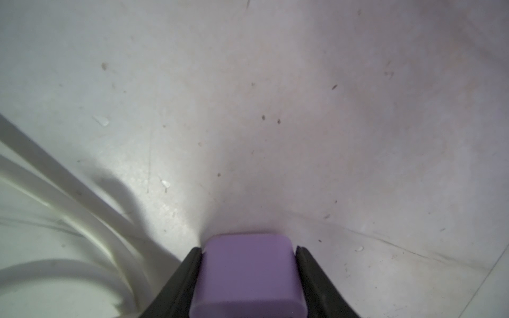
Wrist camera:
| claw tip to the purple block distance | 2.0cm |
